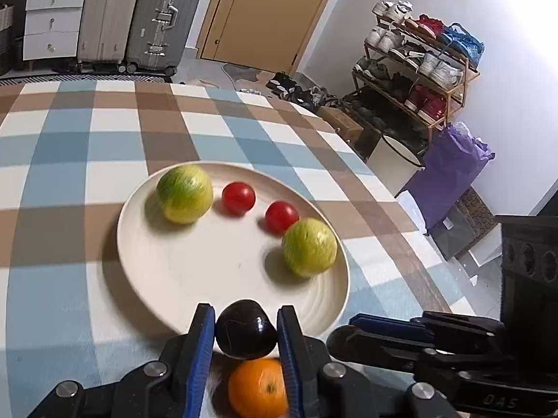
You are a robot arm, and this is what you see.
In this photo, of the dark purple round fruit @ <245, 333> and the purple bag, the more distant one is the purple bag.
When the shoe rack @ <456, 97> and the plate are compared by camera distance, the farther is the shoe rack.
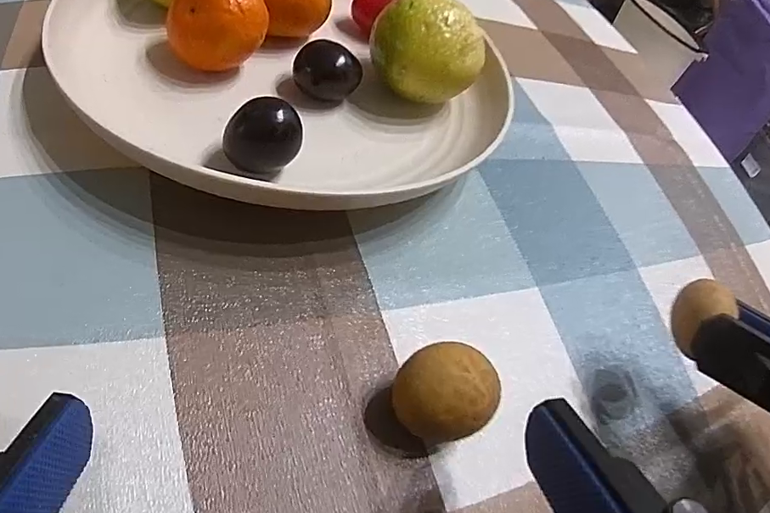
In this photo, of the small round brown fruit @ <447, 388> and the plate, the more distant one is the plate.
